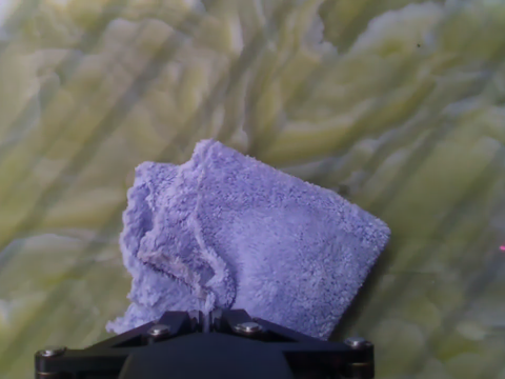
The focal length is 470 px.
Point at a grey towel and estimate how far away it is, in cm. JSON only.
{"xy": [246, 240], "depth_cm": 23.4}
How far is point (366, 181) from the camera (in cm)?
29.2
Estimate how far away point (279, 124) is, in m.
0.29
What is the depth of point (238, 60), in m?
0.29
